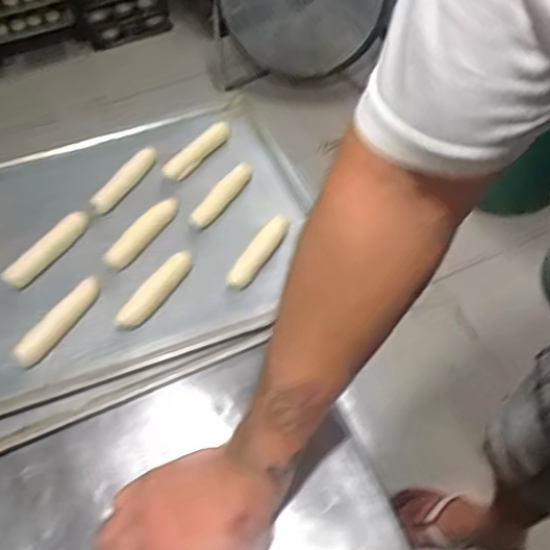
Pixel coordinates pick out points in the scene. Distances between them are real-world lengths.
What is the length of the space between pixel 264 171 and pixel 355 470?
346mm

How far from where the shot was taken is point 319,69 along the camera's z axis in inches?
77.24

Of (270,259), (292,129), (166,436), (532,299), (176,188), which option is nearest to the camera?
(166,436)

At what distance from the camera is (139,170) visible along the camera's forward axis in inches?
25.77

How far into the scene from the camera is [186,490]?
42.1 centimetres

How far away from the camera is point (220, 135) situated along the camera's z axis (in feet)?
2.27

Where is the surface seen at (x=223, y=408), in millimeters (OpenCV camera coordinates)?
(-46, 119, 517)

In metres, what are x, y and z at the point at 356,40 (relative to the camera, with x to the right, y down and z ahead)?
(0.270, -0.777, 1.930)

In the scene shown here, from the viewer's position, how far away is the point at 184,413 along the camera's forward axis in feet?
1.68

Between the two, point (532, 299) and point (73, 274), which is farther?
point (532, 299)

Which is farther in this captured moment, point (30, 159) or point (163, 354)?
point (30, 159)

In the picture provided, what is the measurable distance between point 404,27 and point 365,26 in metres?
1.80

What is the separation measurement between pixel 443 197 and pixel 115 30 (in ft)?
6.96

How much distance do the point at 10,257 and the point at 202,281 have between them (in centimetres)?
20.5

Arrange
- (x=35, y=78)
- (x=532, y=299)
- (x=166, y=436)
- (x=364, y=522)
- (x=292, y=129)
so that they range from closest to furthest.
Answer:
(x=364, y=522) < (x=166, y=436) < (x=532, y=299) < (x=292, y=129) < (x=35, y=78)

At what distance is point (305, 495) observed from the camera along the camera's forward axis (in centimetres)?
46.2

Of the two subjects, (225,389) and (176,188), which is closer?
(225,389)

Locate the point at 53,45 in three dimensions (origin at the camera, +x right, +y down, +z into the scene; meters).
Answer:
(-0.773, -0.802, 2.037)

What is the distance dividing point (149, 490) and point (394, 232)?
0.26 m

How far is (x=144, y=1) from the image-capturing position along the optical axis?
2.14 meters

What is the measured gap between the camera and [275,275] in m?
0.58

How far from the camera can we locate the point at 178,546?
0.39 metres

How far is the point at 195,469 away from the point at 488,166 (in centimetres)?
29.7
